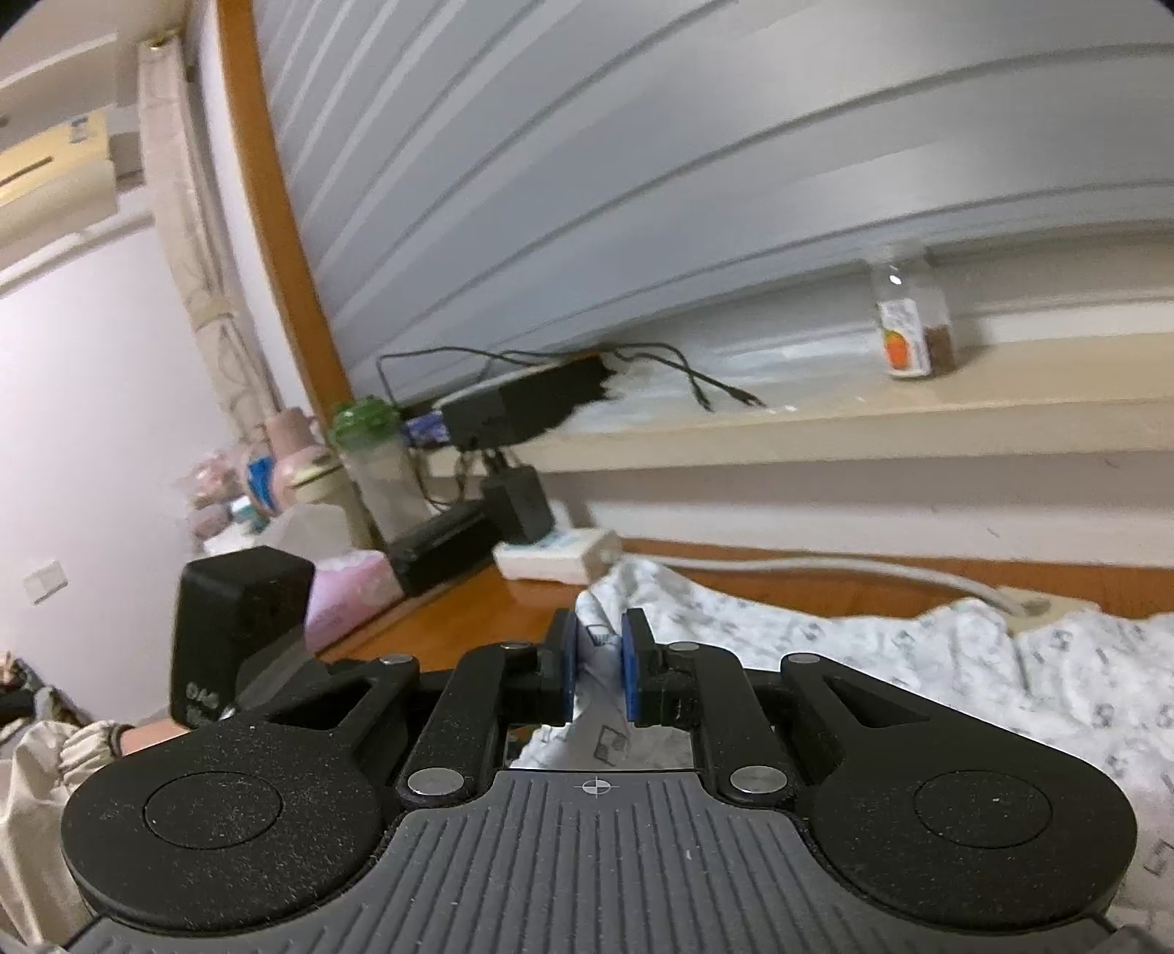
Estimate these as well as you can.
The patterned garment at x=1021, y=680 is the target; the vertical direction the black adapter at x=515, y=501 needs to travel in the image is down.
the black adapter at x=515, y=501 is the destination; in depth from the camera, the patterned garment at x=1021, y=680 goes farther
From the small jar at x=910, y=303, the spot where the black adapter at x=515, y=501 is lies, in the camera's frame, 0.256 m left, 0.119 m down and 0.224 m forward.
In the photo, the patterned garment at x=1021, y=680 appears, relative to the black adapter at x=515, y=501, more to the right.
